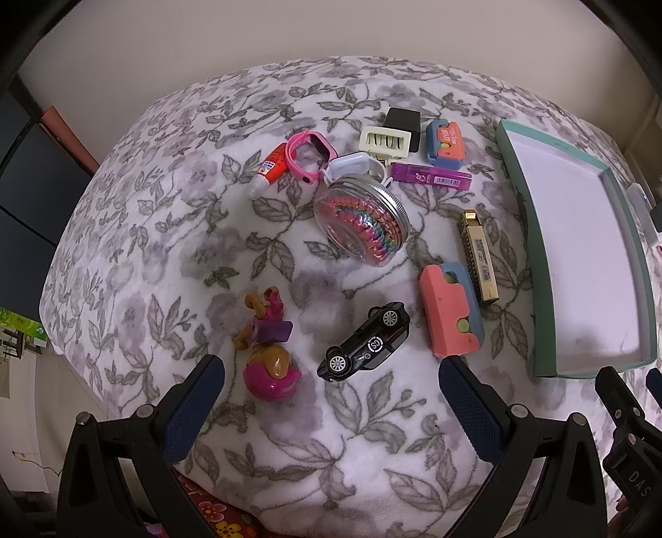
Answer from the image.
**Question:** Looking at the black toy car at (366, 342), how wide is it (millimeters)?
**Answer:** 28 millimeters

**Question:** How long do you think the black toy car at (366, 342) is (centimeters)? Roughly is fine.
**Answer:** 7 centimeters

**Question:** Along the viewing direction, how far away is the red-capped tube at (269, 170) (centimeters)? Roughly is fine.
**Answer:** 24 centimeters

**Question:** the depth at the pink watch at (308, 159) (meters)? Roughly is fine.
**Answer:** 0.26 meters

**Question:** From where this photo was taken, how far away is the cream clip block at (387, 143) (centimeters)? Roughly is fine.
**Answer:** 23 centimeters

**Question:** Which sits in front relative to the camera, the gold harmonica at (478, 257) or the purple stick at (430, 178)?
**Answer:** The gold harmonica

